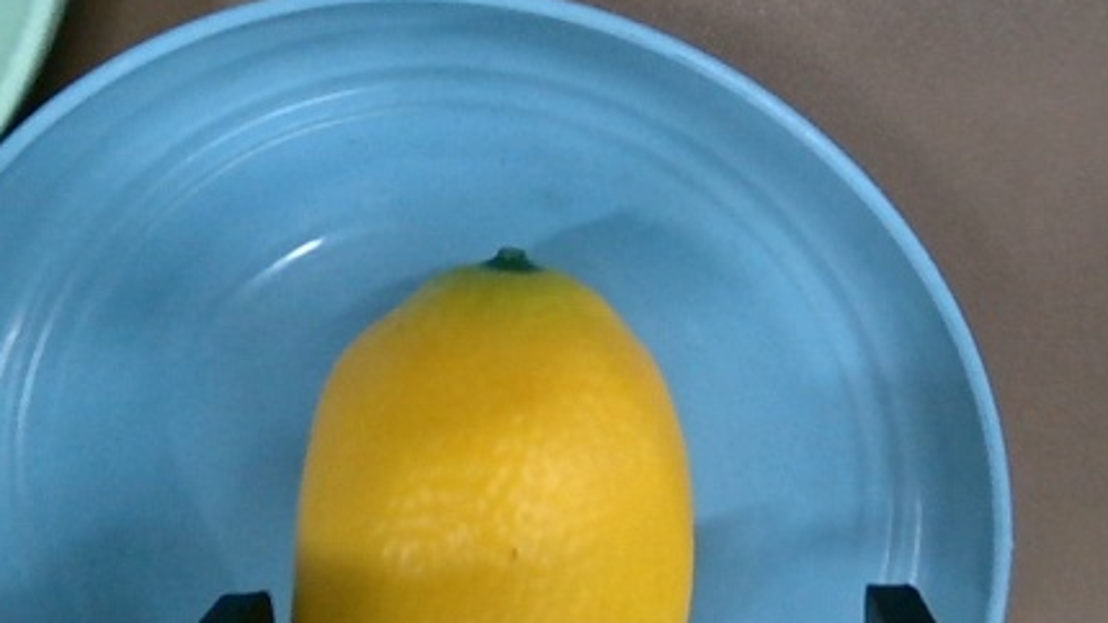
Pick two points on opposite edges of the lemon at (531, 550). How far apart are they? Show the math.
True size ≈ 5.9 cm
Edges: (297, 536), (693, 560)
Size in pixels = sqrt((693 - 297)^2 + (560 - 536)^2) = 397 px
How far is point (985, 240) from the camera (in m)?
0.178
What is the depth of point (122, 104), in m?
0.151
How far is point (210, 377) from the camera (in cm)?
18.0
